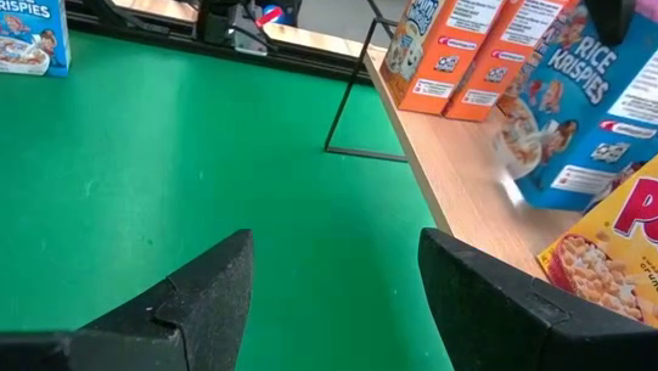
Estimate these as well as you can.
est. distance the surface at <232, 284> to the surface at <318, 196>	38.2 centimeters
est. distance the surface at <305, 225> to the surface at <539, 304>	36.1 centimeters
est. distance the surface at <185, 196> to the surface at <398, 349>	25.1 centimeters
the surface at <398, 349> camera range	35.4 centimeters
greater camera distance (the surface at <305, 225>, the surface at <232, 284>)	The surface at <305, 225>
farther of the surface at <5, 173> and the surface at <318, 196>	The surface at <318, 196>
